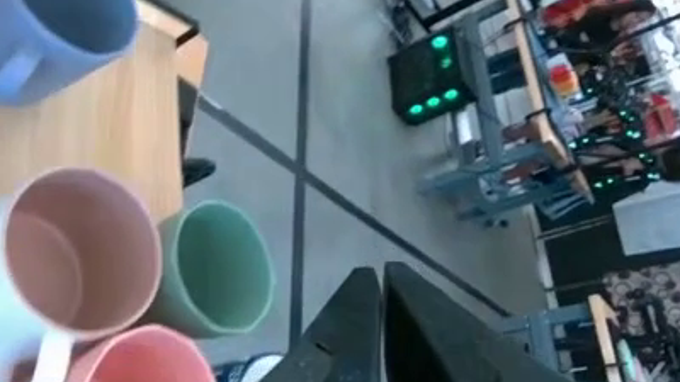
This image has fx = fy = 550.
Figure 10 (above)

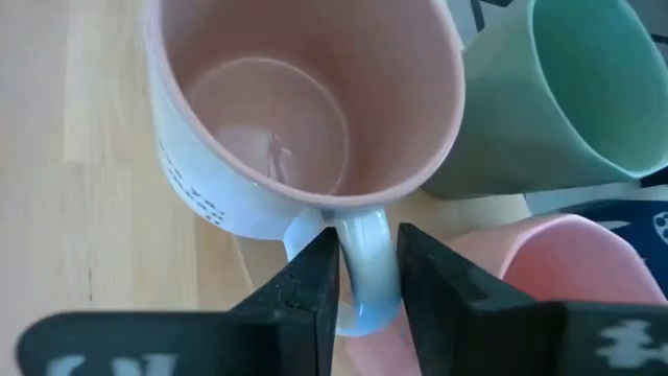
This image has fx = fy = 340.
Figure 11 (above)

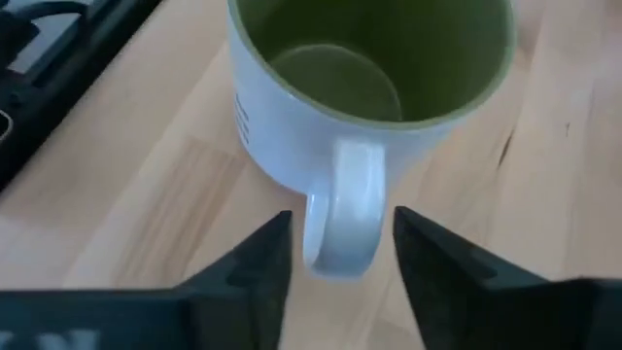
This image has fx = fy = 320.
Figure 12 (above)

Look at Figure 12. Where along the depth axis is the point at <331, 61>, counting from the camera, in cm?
18 cm
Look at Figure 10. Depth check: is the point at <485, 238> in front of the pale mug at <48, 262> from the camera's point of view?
no
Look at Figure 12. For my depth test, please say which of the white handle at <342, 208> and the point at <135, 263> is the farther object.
the point at <135, 263>
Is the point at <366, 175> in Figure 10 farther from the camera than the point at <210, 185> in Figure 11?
yes
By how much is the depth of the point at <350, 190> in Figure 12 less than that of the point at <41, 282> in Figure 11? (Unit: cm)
15 cm
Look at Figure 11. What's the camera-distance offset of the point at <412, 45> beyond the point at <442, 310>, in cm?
5 cm
